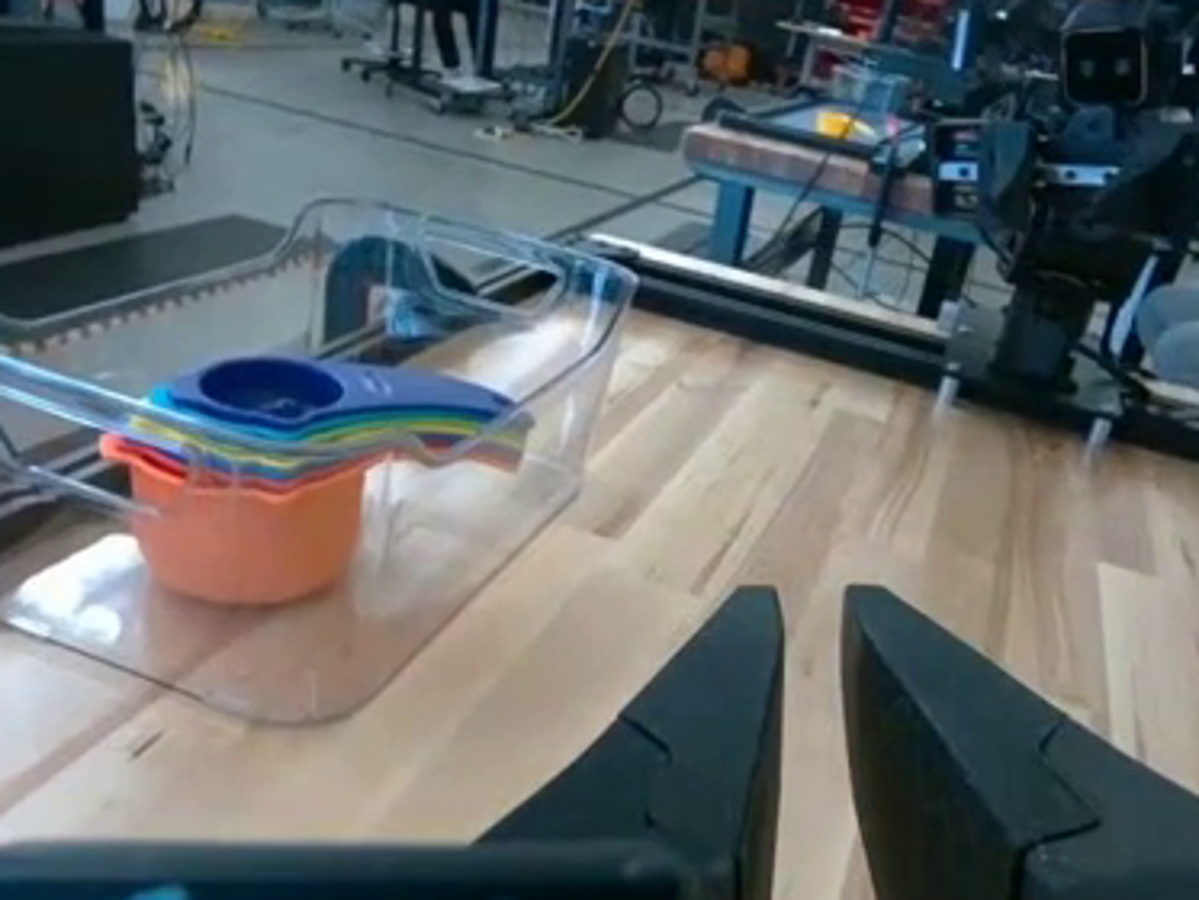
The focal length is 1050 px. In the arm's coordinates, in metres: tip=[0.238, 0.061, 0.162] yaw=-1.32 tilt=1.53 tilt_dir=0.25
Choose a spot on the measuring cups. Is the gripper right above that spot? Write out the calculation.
Measuring cups: pixel (271, 464)
Where the gripper would land: below the image
Gap right in the image: about -0.148 m
Gap up in the image: about 0.223 m
Image right, in the arm's axes = (cos(yaw), sin(yaw)) = (cos(-1.32), sin(-1.32)) = (0.248, -0.969)
Image up, in the arm's axes = (-sin(yaw), cos(yaw)) = (0.969, 0.248)
Move = gap right * image right + gap up * image up = -0.148 * (0.248, -0.969) + 0.223 * (0.969, 0.248) = (0.179, 0.199) m
Goal = tip + move = (0.238, 0.061) + (0.179, 0.199) = (0.417, 0.260) m
Distance to move = sqrt(0.179^2 + 0.199^2) = 0.268 m
Lined up (within 0.02 m)? 0.268 >= 0.02, so no
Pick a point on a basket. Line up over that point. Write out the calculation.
Basket: pixel (406, 583)
Where the gripper would land: below the image
Gap right in the image: about -0.113 m
Gap up in the image: about 0.272 m
Image right, in the arm's axes = (cos(yaw), sin(yaw)) = (cos(-1.32), sin(-1.32)) = (0.248, -0.969)
Image up, in the arm's axes = (-sin(yaw), cos(yaw)) = (0.969, 0.248)
Move = gap right * image right + gap up * image up = -0.113 * (0.248, -0.969) + 0.272 * (0.969, 0.248) = (0.236, 0.177) m
Goal = tip + move = (0.238, 0.061) + (0.236, 0.177) = (0.474, 0.238) m
Distance to move = sqrt(0.236^2 + 0.177^2) = 0.295 m
Lined up already (within 0.02 m)? 0.295 >= 0.02, so no
